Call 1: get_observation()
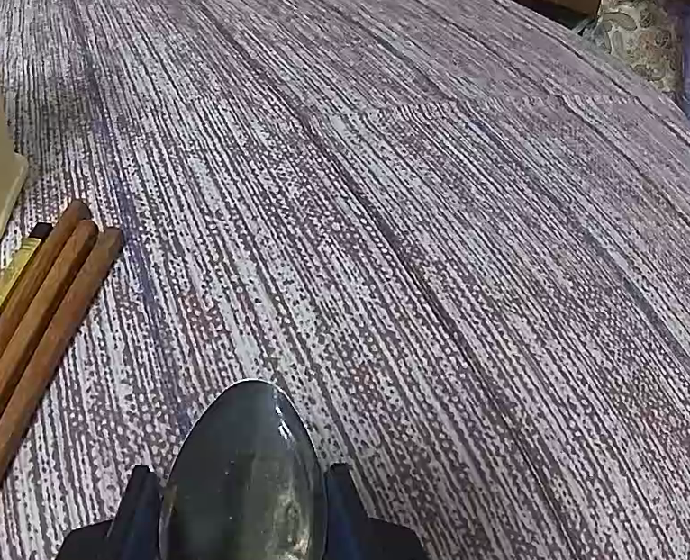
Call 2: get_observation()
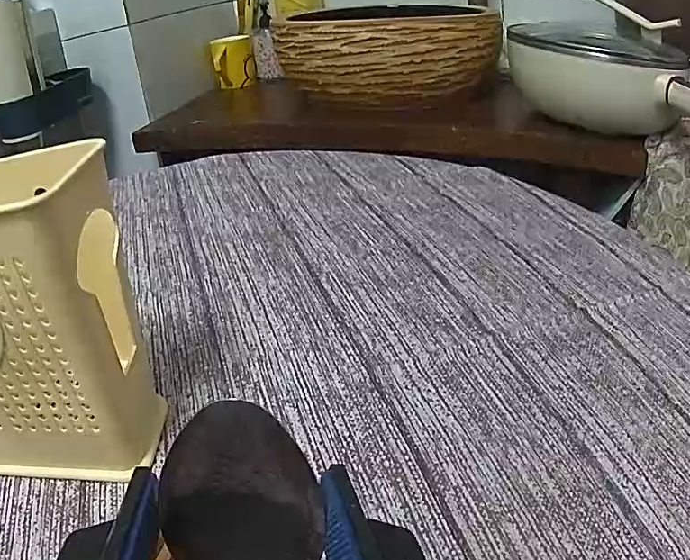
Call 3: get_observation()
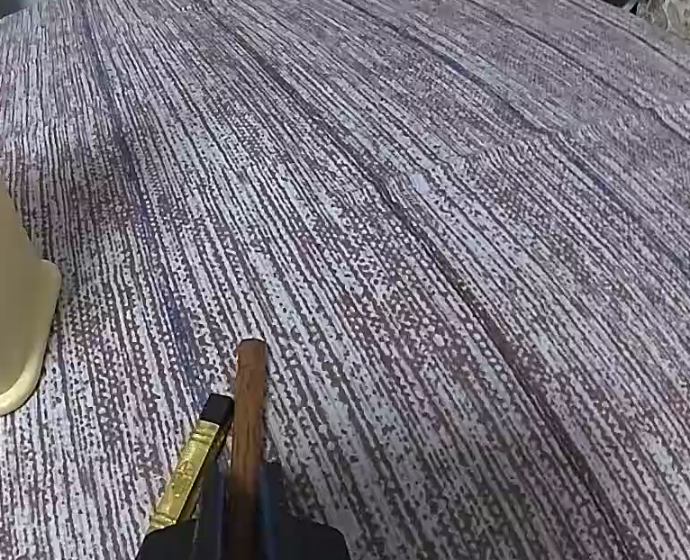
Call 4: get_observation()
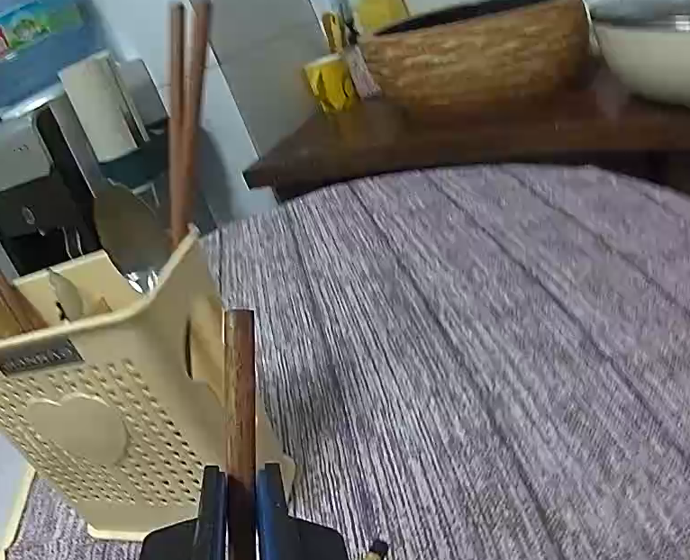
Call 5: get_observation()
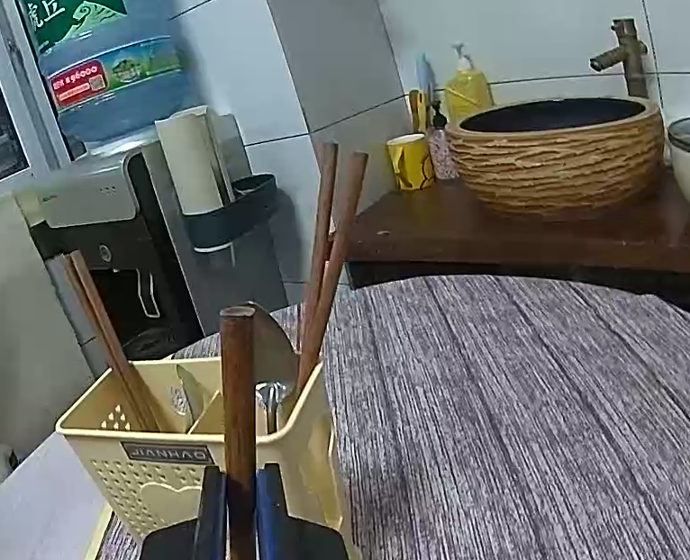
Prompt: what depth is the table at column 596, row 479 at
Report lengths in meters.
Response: Around 0.348 meters

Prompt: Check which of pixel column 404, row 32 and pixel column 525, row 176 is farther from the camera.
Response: Pixel column 404, row 32

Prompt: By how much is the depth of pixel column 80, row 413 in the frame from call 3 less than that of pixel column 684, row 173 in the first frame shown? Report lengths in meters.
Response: 0.130 meters

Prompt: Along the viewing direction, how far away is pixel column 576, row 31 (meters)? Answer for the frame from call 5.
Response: Around 0.984 meters

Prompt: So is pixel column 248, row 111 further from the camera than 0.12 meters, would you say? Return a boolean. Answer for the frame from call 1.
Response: True

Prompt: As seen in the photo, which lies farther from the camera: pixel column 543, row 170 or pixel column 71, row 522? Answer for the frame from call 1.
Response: Pixel column 543, row 170

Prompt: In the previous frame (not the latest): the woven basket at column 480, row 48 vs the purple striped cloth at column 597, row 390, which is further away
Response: The woven basket

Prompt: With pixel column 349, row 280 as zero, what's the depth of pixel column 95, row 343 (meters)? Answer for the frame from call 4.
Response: Around -0.280 meters

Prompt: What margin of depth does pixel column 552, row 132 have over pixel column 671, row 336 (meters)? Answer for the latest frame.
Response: Around 0.240 meters

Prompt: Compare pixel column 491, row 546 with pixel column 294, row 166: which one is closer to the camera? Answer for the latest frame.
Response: Pixel column 491, row 546

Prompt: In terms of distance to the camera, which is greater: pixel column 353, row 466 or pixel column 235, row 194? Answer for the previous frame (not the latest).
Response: Pixel column 235, row 194

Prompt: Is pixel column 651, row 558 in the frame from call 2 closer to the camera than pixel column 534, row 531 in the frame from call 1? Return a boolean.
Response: False

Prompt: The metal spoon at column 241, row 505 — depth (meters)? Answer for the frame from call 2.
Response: Around 0.100 meters

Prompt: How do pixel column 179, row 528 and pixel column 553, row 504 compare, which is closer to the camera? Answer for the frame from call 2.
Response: Pixel column 179, row 528

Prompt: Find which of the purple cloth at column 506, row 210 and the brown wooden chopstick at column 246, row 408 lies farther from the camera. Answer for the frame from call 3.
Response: The purple cloth

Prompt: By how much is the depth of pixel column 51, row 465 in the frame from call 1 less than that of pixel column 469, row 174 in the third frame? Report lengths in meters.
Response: 0.087 meters

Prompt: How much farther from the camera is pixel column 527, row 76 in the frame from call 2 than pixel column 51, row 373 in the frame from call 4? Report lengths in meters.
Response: 0.502 meters

